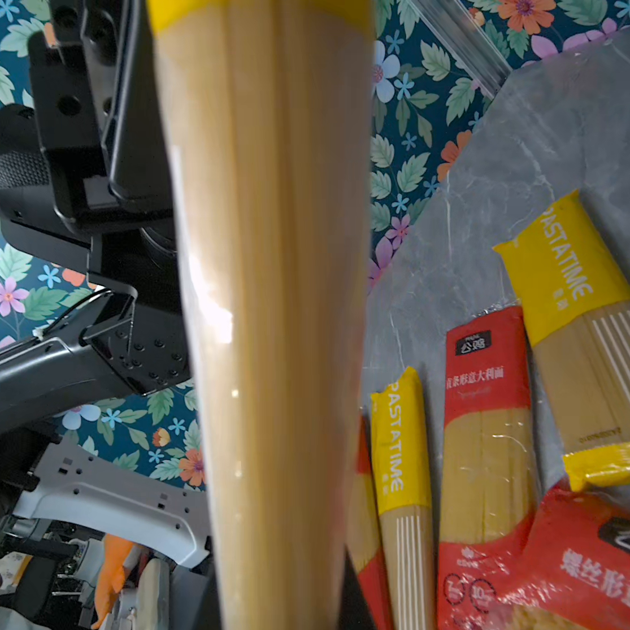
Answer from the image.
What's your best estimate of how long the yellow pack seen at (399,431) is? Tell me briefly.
It comes to about 13.8 centimetres.
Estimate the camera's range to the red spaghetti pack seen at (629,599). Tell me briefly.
Approximately 20.3 centimetres.
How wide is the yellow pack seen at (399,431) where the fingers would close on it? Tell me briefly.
Something like 6.2 centimetres.
